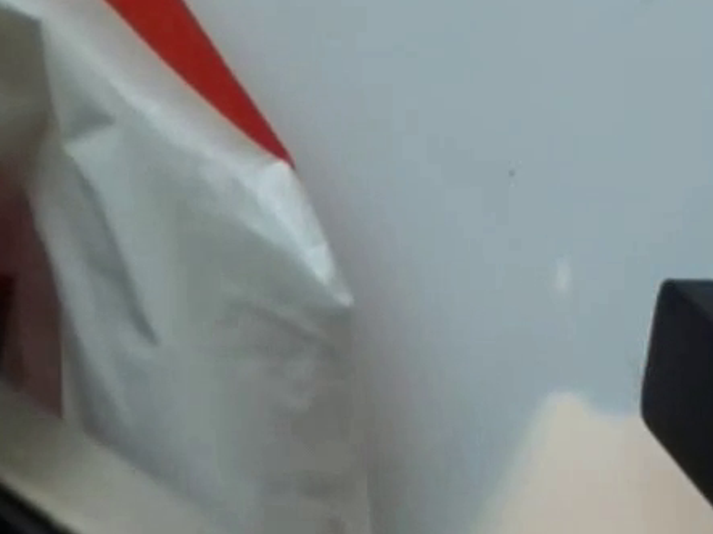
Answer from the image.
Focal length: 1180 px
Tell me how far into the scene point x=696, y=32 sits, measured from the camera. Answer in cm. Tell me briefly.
The scene depth at point x=696, y=32 is 18.7 cm.

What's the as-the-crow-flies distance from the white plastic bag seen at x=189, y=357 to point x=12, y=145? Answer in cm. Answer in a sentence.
Measured in 3D, the distance from the white plastic bag seen at x=189, y=357 to point x=12, y=145 is 3.3 cm.

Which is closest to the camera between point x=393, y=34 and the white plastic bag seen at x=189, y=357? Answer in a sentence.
Comparing point x=393, y=34 with the white plastic bag seen at x=189, y=357, the nearer to the camera is the white plastic bag seen at x=189, y=357.

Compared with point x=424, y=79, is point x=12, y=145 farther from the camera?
no

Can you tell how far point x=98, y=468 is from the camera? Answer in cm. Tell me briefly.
Point x=98, y=468 lies at roughly 9.8 cm from the camera.

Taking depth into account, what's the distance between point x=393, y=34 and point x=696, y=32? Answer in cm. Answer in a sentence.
The direct distance between point x=393, y=34 and point x=696, y=32 works out to 4.4 cm.

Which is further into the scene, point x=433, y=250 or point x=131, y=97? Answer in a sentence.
Comparing how far point x=433, y=250 and point x=131, y=97 are from the camera, the farther is point x=433, y=250.

